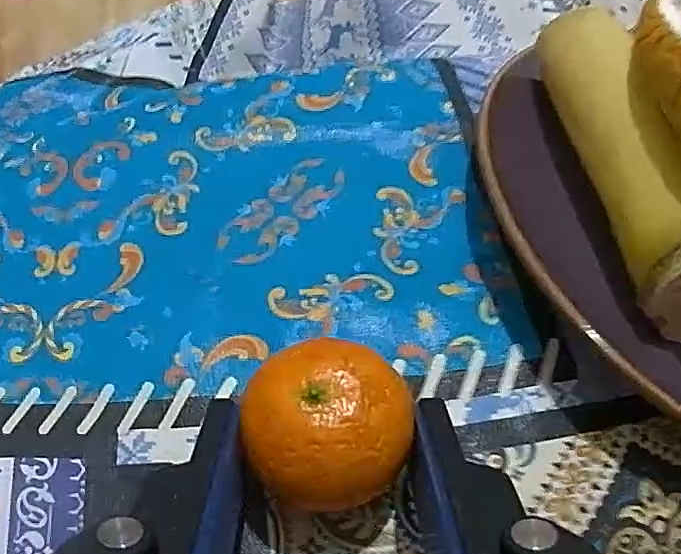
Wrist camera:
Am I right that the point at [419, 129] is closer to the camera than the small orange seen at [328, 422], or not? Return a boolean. false
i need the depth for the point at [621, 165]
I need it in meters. about 0.146 meters
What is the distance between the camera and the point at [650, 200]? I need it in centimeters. about 13.6 centimeters
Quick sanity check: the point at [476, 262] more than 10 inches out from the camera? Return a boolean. false
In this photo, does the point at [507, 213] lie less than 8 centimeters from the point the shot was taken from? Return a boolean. false
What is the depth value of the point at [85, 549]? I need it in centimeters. about 7.0 centimeters
